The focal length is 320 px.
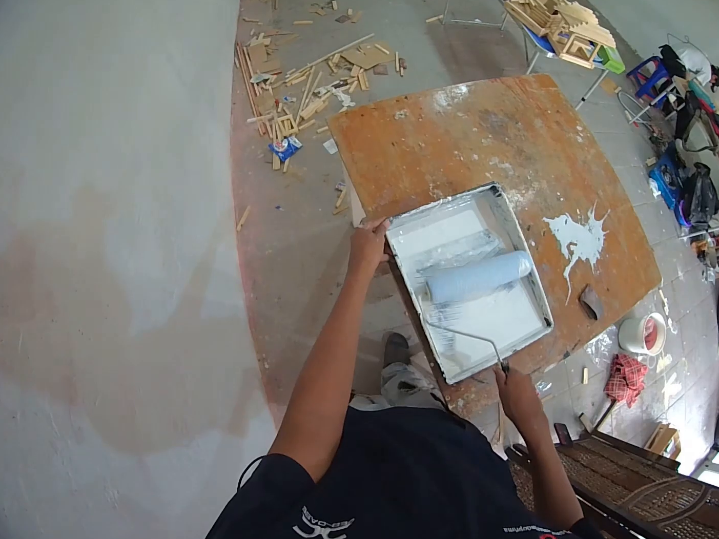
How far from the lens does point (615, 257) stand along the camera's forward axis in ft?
2.152

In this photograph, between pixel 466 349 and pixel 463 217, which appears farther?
pixel 463 217

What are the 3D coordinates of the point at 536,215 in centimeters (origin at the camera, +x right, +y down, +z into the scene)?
(43.7, -13.4, 68.4)

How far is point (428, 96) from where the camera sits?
76.0 cm

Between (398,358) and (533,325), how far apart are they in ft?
2.777

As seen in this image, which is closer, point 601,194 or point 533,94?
point 601,194

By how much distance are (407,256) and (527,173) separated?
406 mm

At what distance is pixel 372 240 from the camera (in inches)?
21.31

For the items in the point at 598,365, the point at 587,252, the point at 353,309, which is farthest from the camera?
the point at 598,365

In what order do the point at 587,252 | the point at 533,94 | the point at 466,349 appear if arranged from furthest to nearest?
the point at 533,94 → the point at 587,252 → the point at 466,349

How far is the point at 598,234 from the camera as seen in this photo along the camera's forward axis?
67.0 cm

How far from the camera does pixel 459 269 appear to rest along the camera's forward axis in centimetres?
61.2

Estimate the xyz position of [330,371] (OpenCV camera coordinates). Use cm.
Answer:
(-3.7, 12.8, 38.2)

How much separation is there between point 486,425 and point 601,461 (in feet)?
2.015

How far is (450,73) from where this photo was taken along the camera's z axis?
5.393 ft

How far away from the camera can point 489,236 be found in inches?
25.78

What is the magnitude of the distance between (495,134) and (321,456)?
2.697 ft

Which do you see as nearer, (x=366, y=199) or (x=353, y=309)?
(x=353, y=309)

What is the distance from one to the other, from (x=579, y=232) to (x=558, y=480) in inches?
24.07

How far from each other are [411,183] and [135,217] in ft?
2.376

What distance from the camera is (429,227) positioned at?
0.678 m

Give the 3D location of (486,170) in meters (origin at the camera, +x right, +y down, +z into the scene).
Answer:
(0.315, -0.249, 0.710)

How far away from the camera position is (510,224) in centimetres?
62.4
